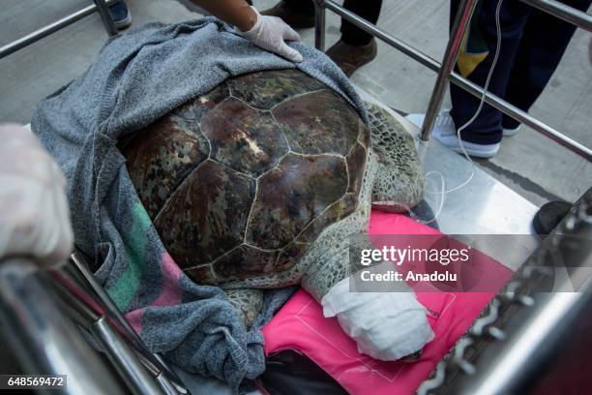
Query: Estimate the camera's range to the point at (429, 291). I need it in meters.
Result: ~1.223 m
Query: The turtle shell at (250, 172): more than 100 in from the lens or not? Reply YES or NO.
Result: NO
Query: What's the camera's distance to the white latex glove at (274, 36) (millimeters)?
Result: ~1356 mm
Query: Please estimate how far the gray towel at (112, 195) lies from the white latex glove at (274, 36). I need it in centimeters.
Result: ~56.5 cm
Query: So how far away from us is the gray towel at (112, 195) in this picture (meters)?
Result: ~1.248 m
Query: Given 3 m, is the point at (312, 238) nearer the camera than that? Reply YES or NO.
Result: YES
